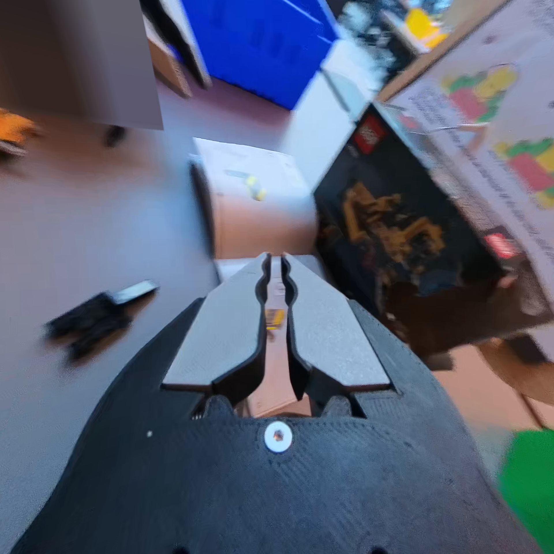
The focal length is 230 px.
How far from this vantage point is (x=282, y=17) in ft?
0.864

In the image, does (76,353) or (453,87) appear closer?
(76,353)

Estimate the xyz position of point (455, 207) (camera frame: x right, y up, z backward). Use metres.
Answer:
(0.106, 0.041, -0.138)

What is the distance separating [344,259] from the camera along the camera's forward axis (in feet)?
0.725

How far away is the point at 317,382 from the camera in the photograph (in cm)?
6.9

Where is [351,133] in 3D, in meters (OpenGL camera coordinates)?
(0.059, 0.113, -0.183)

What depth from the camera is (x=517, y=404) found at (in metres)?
0.272

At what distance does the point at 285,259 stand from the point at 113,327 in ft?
0.360

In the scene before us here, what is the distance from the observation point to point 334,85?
0.496 metres

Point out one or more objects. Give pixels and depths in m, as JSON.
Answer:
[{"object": "booklet", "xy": [248, 168], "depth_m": 0.206}, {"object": "black assembly", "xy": [90, 321], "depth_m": 0.134}]

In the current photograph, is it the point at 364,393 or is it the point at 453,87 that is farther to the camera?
the point at 453,87

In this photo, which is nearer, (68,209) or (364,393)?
(364,393)

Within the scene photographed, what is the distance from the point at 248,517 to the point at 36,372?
0.145m

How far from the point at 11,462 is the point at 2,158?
185mm

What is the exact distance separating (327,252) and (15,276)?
9.01 inches

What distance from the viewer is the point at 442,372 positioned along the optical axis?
24.4 cm

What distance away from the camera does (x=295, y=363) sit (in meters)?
0.073

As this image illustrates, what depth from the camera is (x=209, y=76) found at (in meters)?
0.312
